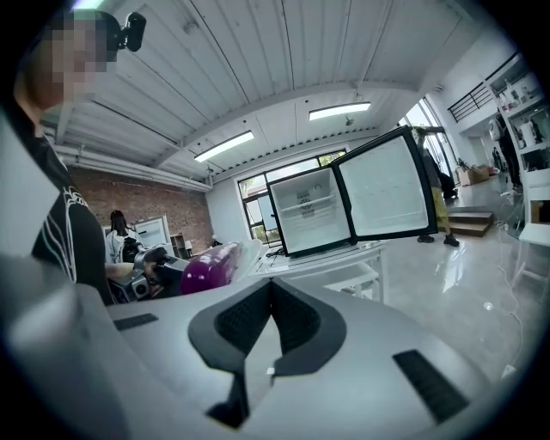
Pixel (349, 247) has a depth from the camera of 67.9 centimeters.
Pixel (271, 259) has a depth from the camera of 88.7 centimeters.
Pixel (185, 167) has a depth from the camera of 279.4 centimeters.
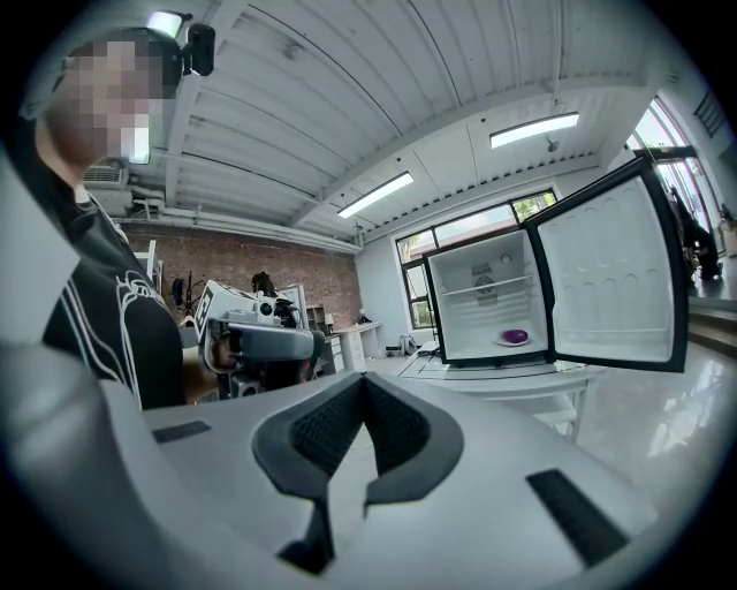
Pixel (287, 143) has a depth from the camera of 142.7 centimeters.
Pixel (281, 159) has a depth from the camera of 161.8 centimeters.
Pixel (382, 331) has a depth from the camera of 408.4 centimeters.
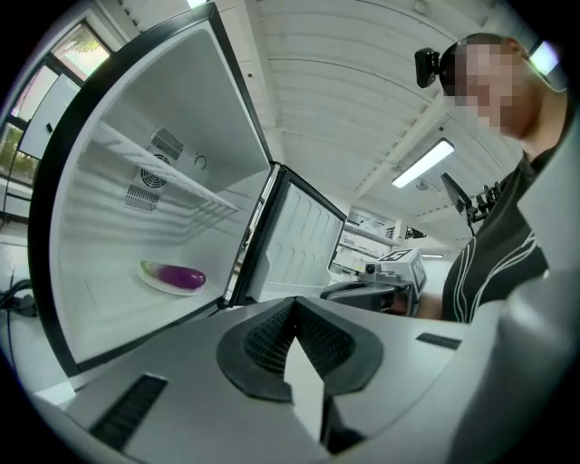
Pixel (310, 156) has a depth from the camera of 274.8 centimeters.
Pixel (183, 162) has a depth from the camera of 30.4 centimeters.
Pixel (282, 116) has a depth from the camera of 189.5 centimeters.
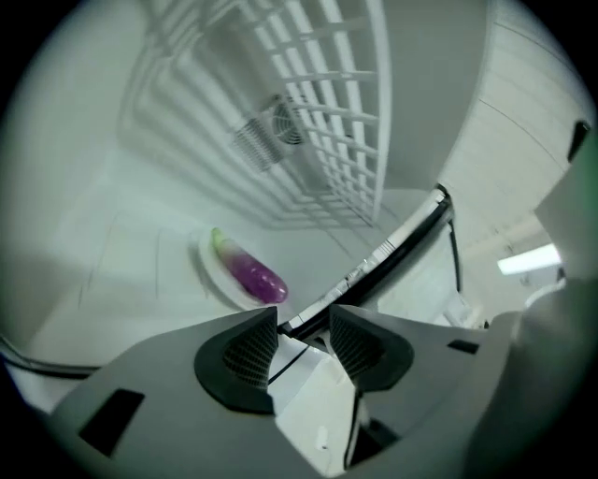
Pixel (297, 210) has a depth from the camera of 35.2 centimeters.
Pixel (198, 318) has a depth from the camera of 12.7 centimeters.
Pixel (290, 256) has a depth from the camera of 32.9 centimeters.
